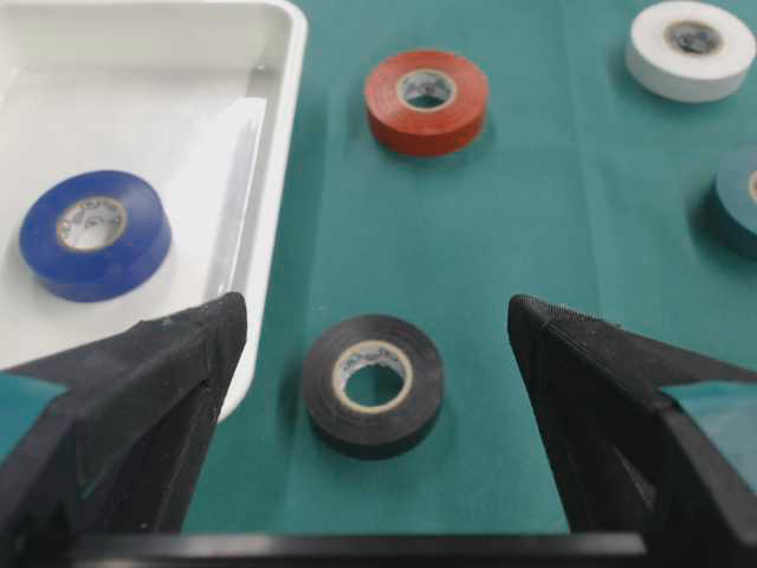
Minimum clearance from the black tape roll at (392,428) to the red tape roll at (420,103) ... 12.3 centimeters
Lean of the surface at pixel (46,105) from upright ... 89°
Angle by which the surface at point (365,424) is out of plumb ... 90°
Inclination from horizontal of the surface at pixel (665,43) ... 3°
